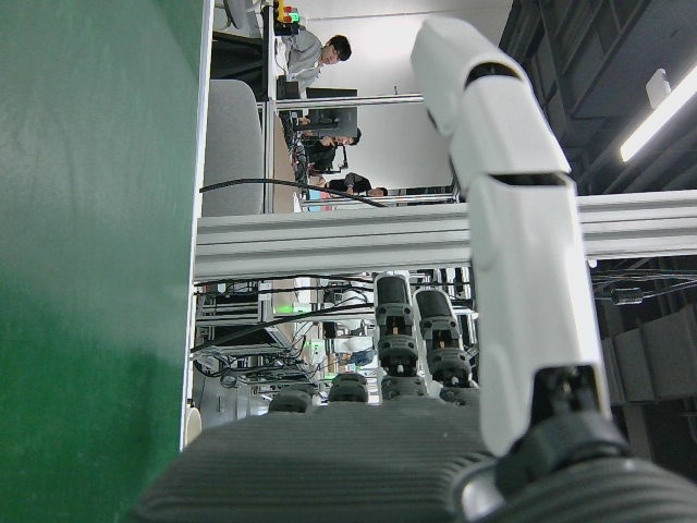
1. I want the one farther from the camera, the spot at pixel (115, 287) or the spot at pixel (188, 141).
spot at pixel (188, 141)
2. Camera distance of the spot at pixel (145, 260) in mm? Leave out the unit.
284
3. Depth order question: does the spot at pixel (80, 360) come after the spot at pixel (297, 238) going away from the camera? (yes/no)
No.
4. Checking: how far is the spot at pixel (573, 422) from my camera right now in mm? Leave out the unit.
66
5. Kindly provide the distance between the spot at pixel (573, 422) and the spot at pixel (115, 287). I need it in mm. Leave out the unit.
229
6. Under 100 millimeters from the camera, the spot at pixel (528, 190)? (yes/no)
Yes.
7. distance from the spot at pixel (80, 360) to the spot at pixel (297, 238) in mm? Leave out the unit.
303
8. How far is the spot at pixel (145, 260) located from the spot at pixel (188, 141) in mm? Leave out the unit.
133
